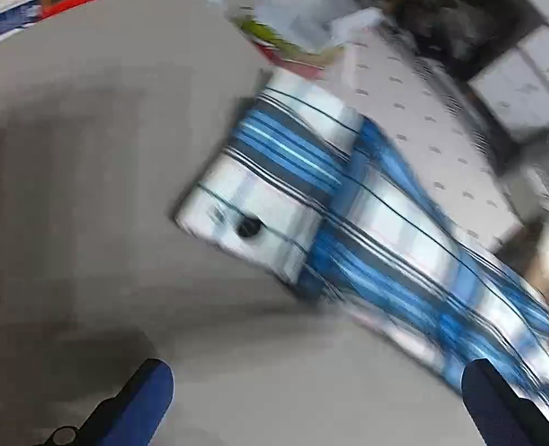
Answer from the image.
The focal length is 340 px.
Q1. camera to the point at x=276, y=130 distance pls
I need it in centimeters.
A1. 15 centimeters

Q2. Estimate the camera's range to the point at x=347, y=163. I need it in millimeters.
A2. 154 millimeters

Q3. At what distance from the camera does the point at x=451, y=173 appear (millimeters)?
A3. 997 millimeters

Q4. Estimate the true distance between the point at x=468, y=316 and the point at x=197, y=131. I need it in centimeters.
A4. 16 centimeters

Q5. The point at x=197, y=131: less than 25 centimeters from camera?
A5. yes

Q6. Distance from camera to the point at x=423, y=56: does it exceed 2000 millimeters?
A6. no

